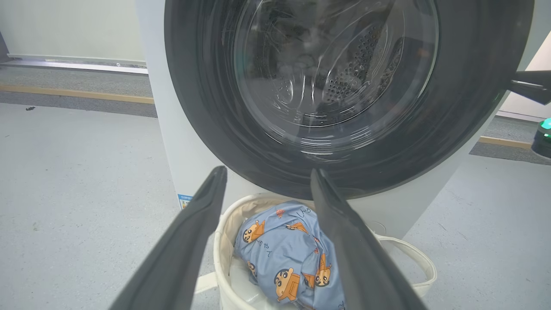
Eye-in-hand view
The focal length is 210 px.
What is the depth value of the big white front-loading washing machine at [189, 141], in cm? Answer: 39.2 cm
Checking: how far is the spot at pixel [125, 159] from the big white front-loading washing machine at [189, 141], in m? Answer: 0.494 m
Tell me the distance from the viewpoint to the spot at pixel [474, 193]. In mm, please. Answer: 785 mm
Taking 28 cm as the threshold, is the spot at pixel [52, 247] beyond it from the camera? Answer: yep
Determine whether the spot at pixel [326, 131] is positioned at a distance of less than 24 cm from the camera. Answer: nope
